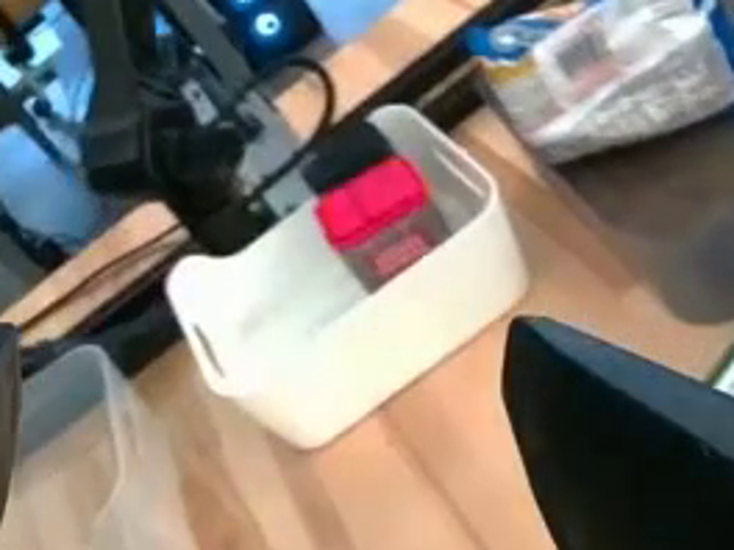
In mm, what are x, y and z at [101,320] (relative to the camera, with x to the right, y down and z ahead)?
(-208, 36, 690)

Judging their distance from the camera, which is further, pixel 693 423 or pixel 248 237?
pixel 248 237

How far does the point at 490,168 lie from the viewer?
637 millimetres

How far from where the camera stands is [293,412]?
0.52 meters

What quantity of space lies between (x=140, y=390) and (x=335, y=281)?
0.17m

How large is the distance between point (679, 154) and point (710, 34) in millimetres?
72

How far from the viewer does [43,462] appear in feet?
2.15

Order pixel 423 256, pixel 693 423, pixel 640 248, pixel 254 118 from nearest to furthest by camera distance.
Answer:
pixel 693 423 < pixel 640 248 < pixel 423 256 < pixel 254 118

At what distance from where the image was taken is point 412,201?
1.737ft

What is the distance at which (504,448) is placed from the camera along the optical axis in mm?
504

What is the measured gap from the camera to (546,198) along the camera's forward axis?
0.60 meters

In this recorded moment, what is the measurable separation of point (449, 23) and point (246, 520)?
44.0 cm

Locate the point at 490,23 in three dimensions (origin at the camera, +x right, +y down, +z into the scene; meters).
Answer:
(0.092, -0.194, 0.717)

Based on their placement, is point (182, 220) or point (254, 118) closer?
point (182, 220)

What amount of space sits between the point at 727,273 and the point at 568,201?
0.456 feet

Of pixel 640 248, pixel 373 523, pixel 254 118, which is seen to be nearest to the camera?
pixel 640 248

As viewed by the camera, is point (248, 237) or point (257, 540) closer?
point (257, 540)

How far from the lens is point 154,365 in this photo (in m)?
0.67

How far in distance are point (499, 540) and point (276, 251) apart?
0.810 ft

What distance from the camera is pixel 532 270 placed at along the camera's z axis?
56.9cm

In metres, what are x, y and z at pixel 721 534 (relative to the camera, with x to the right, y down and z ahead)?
(0.027, 0.020, 0.078)

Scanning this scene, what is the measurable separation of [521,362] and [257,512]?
463mm

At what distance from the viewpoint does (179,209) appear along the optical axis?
0.62 meters
